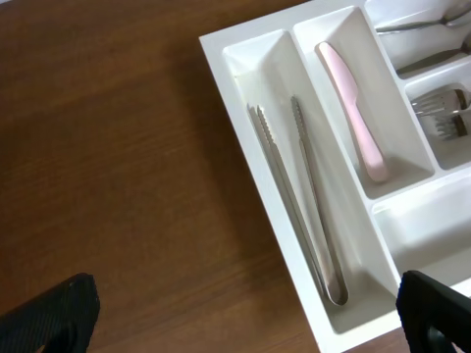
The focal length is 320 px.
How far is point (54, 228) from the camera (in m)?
0.34
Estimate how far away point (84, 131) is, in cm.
36.0
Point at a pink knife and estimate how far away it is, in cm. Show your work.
Position in the image: (340, 73)
Edges: (328, 44), (382, 181)
Apparent span = √((382 − 328)² + (181 − 44)²) = 147 px
Physical span ≈ 17.1 cm
Depth = focal length × physical span ÷ apparent span = 320 × 17.1 ÷ 147 = 37.2 cm
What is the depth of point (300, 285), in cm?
29.3
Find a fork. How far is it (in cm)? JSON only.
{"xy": [459, 126], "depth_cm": 37.1}
